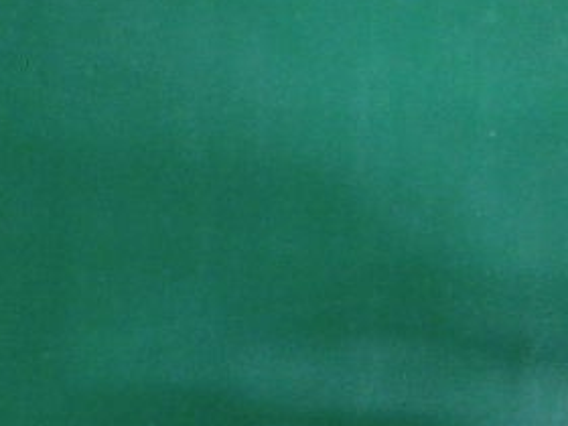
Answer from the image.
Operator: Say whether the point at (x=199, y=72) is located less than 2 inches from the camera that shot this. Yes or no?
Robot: No
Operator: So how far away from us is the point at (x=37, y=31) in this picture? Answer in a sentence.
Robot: That's 5.3 inches.
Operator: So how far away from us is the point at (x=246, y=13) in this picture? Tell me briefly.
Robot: Around 5.5 inches.
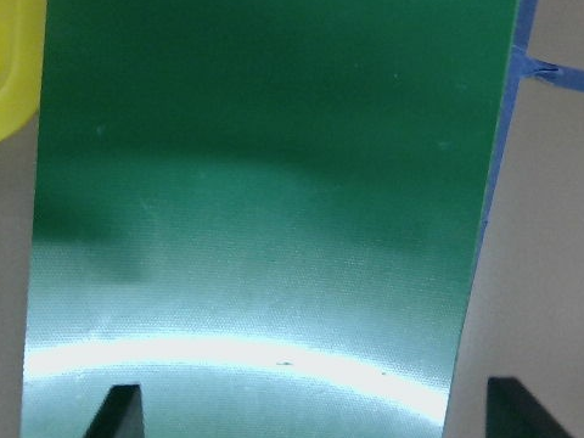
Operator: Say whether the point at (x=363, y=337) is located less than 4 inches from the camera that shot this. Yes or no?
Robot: No
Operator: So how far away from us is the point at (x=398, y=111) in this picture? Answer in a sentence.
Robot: That's 7.4 inches.
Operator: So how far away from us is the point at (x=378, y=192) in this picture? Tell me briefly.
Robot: Around 7.6 inches.
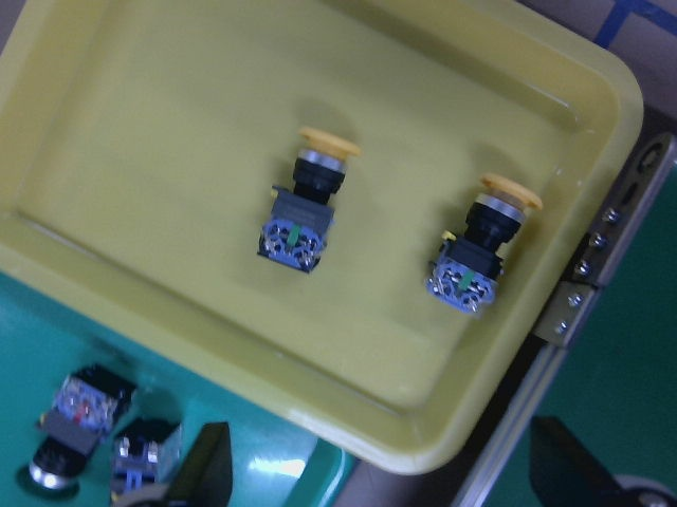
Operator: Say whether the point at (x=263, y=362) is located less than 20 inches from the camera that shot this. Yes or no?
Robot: Yes
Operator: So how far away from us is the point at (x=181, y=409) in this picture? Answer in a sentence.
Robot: That's 12.1 inches.
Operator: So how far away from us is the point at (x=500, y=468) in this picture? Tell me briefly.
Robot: Around 9.4 inches.
